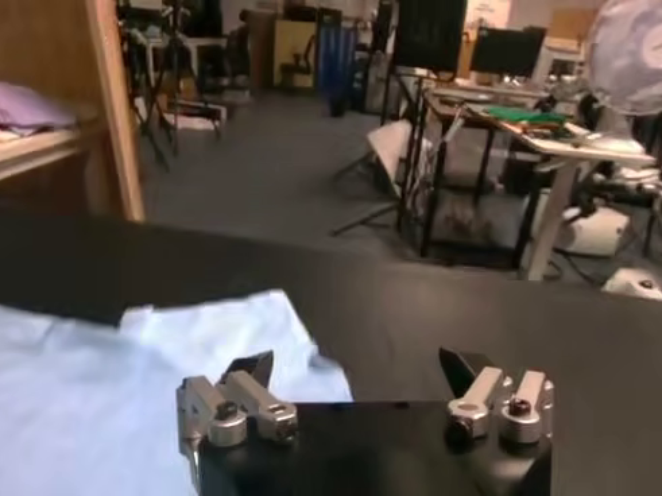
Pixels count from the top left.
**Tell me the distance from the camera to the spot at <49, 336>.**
0.40 metres

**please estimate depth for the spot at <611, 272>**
2.36 metres

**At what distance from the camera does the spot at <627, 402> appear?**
0.38 metres

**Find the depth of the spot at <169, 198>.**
2.84 metres

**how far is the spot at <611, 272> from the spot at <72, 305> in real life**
2.60 metres

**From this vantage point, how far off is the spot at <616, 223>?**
2.47 metres

